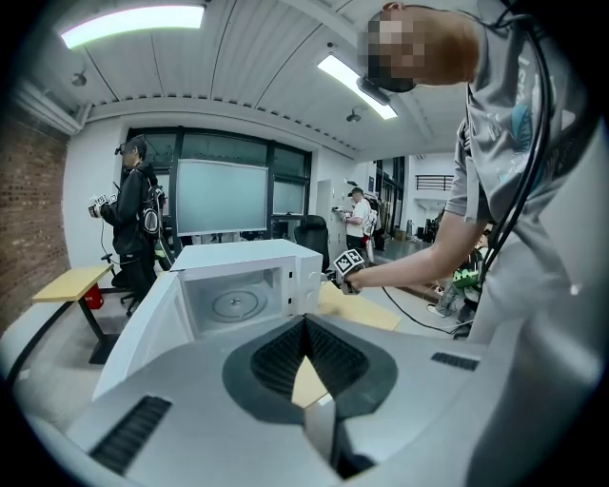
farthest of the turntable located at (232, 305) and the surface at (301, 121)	the surface at (301, 121)
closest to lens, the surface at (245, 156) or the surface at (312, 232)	the surface at (312, 232)
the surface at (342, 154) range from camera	3.23 metres
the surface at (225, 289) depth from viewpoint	0.57 metres
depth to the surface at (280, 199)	3.00 metres
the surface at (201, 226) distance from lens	2.23 metres
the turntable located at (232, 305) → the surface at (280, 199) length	2.82 metres
